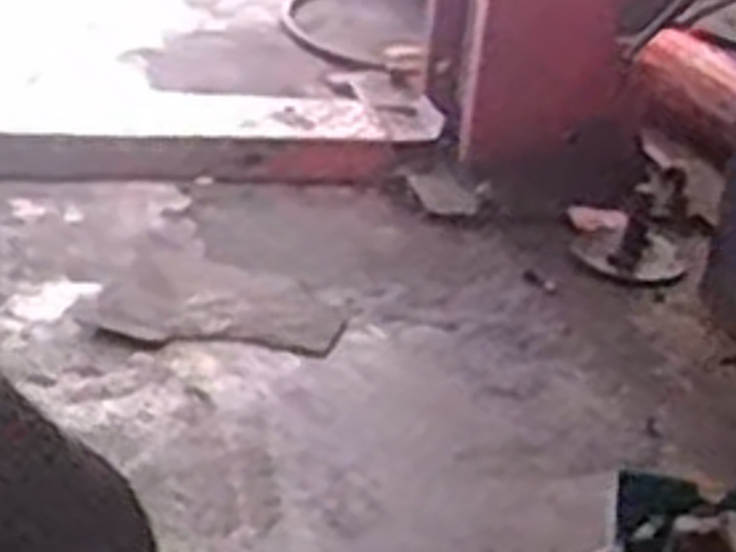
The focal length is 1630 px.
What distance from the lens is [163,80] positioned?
8.316 ft

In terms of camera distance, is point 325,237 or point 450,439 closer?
point 450,439

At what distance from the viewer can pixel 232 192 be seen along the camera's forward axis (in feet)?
6.988

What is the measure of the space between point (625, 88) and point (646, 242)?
0.419 meters

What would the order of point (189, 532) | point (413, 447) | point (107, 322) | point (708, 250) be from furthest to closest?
point (708, 250), point (107, 322), point (413, 447), point (189, 532)

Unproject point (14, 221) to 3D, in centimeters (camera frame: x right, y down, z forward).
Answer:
(-42.6, -6.5, 201.1)

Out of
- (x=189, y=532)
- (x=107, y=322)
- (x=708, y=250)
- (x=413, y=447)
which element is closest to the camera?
(x=189, y=532)

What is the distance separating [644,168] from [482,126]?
0.784ft

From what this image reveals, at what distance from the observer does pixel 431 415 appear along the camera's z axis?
64.63 inches

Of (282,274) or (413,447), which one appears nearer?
(413,447)

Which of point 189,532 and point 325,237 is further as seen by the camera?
point 325,237

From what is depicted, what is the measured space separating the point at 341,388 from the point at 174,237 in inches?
16.25

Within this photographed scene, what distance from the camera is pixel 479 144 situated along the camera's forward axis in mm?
2270

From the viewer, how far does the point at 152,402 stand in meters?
1.609

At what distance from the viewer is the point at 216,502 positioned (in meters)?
1.466

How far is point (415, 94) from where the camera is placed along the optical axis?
249.2cm

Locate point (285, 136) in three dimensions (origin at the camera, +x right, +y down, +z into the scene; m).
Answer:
(-0.112, -0.191, 2.258)

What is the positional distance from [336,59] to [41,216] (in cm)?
83.2

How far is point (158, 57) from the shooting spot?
2613 millimetres

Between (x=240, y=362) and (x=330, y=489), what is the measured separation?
25.7 centimetres

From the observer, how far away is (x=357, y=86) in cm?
257.0

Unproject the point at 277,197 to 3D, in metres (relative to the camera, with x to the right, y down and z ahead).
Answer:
(-0.117, -0.102, 2.136)

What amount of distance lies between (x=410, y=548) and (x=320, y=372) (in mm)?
324
